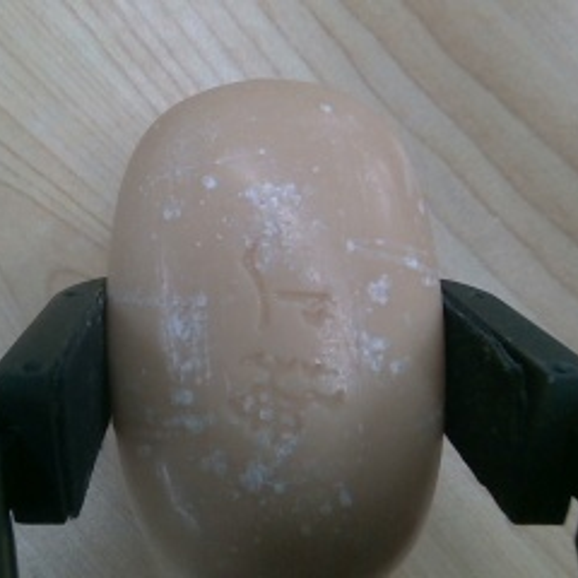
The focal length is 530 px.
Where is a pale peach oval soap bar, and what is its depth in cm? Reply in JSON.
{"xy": [275, 299], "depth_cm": 6.9}
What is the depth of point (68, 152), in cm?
12.9
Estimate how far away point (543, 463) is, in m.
0.067
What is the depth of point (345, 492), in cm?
6.9
